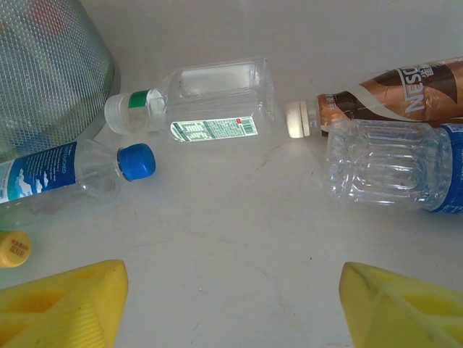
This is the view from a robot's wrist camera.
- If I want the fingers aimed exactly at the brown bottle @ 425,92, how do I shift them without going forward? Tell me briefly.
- The move is 0.139 metres to the right and 0.033 metres up.
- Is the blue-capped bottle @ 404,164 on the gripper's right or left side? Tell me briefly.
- Right, that's it.
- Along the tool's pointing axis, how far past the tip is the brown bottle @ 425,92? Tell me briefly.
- 0.141 metres in the pointing direction.
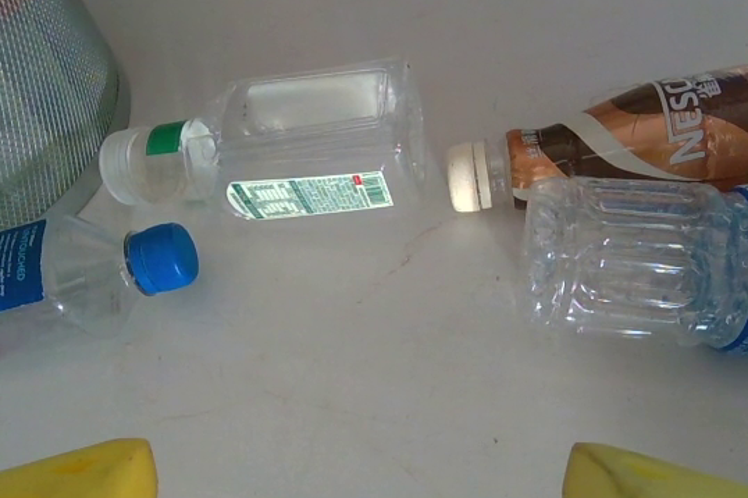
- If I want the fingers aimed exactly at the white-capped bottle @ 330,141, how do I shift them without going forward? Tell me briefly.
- The move is 0.013 metres to the left and 0.017 metres up.
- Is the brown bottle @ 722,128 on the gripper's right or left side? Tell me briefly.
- Right, that's it.
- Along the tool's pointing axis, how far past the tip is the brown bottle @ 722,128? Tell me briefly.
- 0.143 metres in the pointing direction.
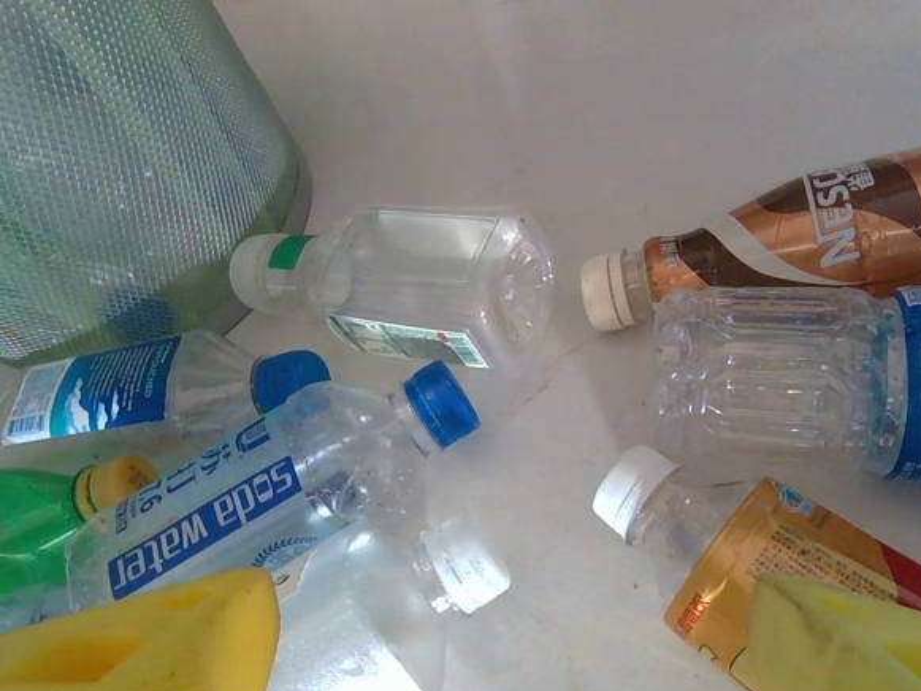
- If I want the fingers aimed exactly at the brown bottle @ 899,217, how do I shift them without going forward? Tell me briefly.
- The move is 0.129 metres to the right and 0.028 metres up.
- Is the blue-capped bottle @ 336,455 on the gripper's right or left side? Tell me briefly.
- Left, that's it.
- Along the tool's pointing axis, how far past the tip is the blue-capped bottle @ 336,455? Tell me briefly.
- 0.120 metres in the pointing direction.
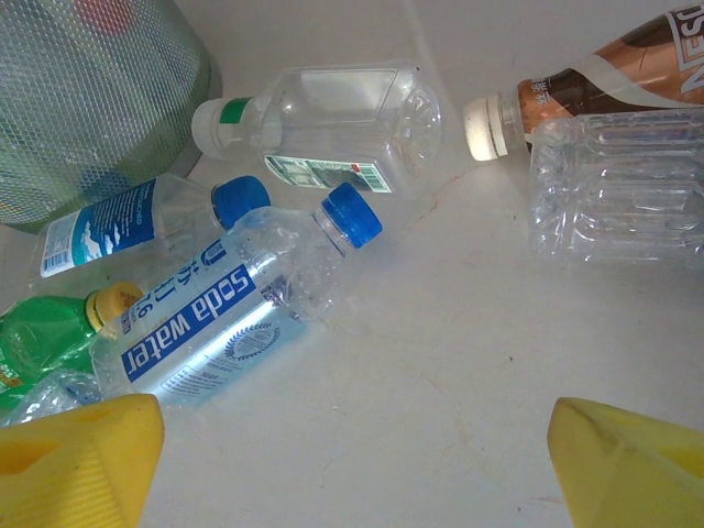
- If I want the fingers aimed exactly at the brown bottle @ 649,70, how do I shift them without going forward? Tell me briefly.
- The move is 0.122 metres to the right and 0.064 metres up.
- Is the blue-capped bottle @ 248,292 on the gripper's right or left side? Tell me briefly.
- Left, that's it.
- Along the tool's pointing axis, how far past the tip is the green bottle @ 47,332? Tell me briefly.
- 0.128 metres in the pointing direction.
